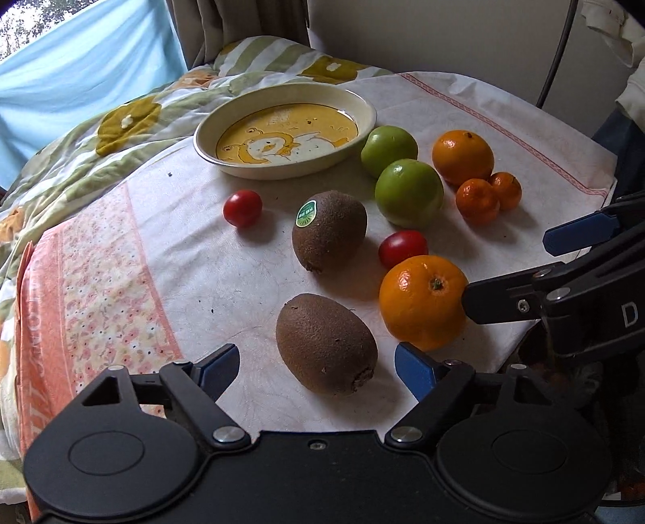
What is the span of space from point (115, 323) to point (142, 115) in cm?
83.9

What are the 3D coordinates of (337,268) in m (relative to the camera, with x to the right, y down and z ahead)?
(0.013, -0.008, 0.208)

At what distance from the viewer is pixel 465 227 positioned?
237mm

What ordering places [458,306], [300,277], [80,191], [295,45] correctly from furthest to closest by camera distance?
[295,45], [80,191], [300,277], [458,306]

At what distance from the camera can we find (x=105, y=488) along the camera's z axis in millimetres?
35

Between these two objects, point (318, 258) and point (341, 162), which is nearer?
point (318, 258)

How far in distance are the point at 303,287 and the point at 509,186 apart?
20.6 cm

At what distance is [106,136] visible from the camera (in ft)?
2.35

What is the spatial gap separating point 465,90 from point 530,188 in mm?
228

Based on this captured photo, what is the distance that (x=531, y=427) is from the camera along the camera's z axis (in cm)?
5.3

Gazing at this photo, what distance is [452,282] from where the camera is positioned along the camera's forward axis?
0.526 feet

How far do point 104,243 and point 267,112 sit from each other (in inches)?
10.20

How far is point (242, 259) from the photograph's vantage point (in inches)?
9.16

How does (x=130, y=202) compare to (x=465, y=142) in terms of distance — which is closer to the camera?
(x=465, y=142)

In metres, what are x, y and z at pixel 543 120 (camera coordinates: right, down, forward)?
(0.301, -0.212, 0.273)

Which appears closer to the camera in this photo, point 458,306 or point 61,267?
point 458,306

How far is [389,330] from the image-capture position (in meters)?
0.18

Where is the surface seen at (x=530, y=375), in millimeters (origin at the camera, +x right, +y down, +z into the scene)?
(72, 32, 79)

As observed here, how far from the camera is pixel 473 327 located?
18.7cm

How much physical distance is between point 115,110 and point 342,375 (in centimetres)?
113.1

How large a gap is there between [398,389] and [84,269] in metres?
0.31

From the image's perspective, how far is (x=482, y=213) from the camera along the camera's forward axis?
219 millimetres

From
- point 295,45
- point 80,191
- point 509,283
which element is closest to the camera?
point 509,283
